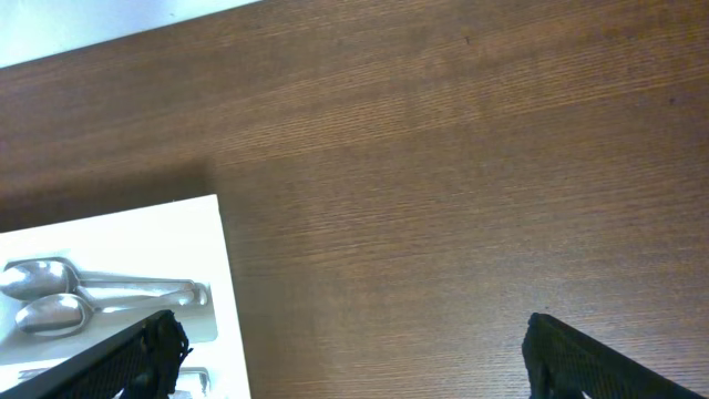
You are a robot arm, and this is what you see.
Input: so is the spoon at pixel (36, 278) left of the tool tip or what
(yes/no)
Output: Yes.
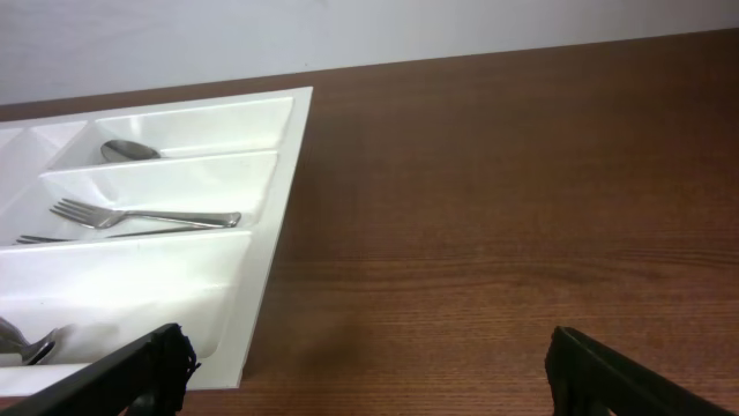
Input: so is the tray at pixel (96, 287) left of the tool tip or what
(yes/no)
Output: Yes.
